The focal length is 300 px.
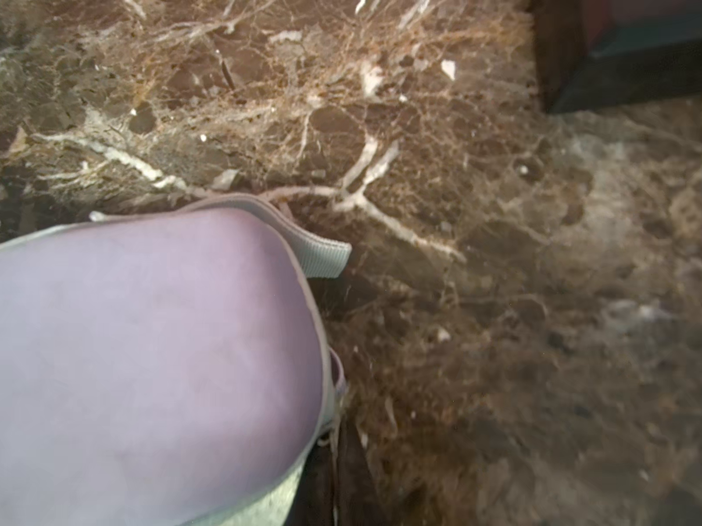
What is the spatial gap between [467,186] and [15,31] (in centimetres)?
27.9

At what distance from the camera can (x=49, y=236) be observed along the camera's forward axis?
0.086 meters

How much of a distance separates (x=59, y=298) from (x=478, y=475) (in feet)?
0.459

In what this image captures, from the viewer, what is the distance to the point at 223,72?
0.142 meters

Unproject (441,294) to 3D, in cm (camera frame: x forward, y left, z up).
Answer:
(11.0, -3.2, -1.1)

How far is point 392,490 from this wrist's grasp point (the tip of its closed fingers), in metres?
0.030

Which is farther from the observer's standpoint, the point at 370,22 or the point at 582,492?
the point at 370,22

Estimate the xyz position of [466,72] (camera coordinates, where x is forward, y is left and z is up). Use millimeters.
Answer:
(122, -45, 70)

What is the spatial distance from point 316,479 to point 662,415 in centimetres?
10.6

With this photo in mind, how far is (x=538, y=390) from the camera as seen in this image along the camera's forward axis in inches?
3.98

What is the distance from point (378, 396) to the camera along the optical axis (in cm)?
10.8

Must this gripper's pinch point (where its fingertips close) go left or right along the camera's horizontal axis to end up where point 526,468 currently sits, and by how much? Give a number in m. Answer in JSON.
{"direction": "right", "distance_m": 0.062}

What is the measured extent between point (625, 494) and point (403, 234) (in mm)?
101

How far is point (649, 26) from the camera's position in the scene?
85mm

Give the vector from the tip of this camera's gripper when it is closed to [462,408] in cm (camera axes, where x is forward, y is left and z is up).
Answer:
(1.0, -4.4, 0.6)

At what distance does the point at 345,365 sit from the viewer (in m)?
0.111

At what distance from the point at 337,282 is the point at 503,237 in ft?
0.204

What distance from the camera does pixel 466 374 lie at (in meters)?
0.105

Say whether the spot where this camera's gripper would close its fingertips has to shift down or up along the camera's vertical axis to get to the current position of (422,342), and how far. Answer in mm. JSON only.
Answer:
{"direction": "up", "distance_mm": 26}

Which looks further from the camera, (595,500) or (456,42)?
(456,42)

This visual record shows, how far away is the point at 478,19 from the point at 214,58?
0.394ft

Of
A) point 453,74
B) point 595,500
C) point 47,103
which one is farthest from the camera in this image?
point 47,103

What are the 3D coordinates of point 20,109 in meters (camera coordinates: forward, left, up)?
(0.161, 0.194, 0.084)

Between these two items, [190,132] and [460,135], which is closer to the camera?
[460,135]

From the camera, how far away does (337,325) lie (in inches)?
4.49

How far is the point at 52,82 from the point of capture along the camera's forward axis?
160 mm

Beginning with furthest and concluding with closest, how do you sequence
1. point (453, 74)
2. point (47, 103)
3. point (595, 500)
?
point (47, 103), point (453, 74), point (595, 500)
